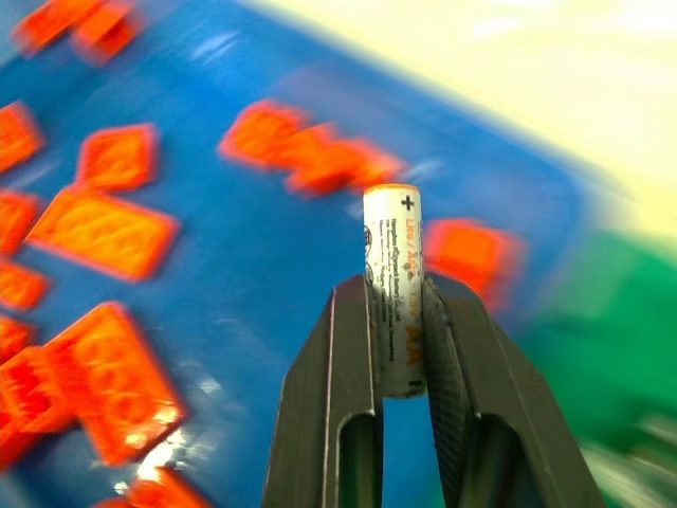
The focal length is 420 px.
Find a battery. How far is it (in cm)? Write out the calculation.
Pixel: (394, 246)
Endpoints: (391, 184), (399, 396)
Span in the image = sqrt((399 - 391)^2 + (396 - 184)^2) = 212 px
Real span: about 4.5 cm
Depth = focal length * real span / span in the image = 420 * 4.5 / 212 = 8.9 cm
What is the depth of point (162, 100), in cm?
23.8
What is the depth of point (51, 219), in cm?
20.4
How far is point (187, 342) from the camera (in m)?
0.178
